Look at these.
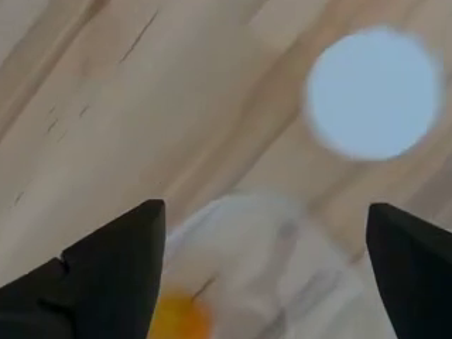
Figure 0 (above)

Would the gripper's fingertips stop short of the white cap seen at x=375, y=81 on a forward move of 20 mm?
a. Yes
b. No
a
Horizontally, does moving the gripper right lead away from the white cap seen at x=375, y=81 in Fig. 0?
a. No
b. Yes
a
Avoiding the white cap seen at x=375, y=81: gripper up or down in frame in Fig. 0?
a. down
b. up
a
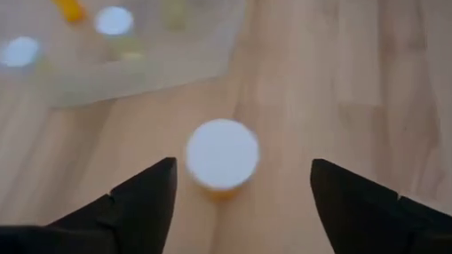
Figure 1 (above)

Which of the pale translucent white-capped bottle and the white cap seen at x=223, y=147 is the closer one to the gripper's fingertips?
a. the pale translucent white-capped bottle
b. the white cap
b
